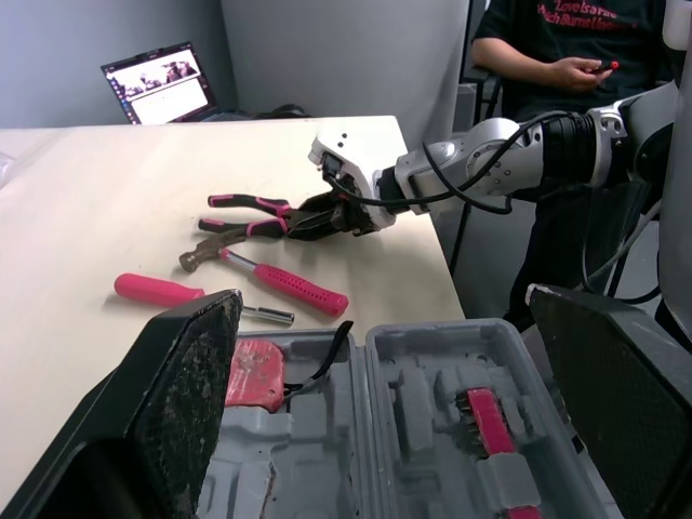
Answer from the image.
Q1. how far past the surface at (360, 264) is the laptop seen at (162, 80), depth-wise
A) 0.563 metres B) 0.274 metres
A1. A)

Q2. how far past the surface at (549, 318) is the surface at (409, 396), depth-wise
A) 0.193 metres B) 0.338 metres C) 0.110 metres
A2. A)

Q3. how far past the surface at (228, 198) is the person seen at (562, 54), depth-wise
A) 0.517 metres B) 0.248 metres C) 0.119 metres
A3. A)

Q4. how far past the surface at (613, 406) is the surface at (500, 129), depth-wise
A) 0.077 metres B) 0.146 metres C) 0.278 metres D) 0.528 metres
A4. C)

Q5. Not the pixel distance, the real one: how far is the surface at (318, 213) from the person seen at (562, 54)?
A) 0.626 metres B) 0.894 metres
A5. B)

